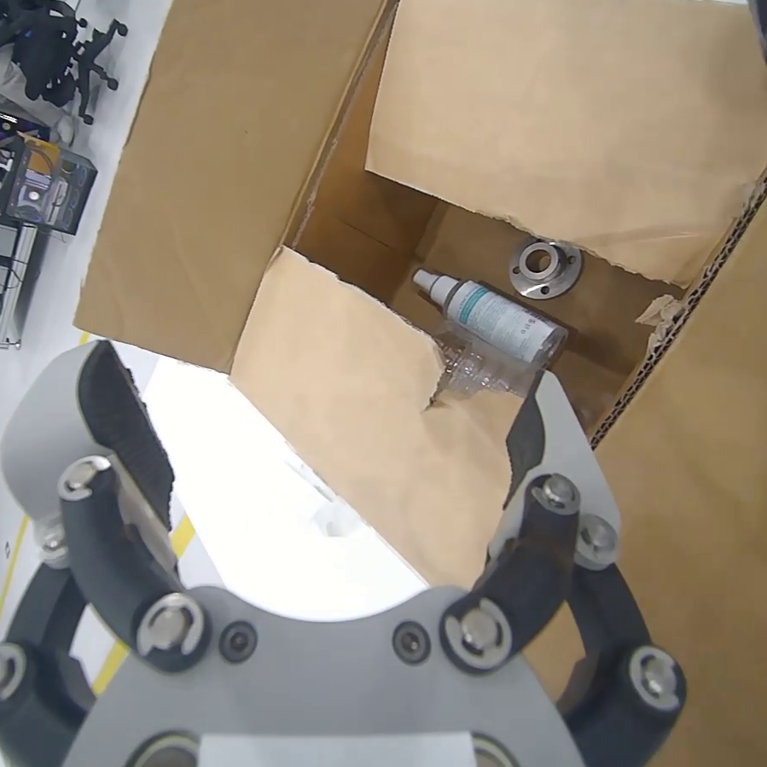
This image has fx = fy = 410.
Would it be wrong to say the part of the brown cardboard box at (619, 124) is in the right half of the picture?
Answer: no
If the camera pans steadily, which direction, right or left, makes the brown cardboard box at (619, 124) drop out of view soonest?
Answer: left
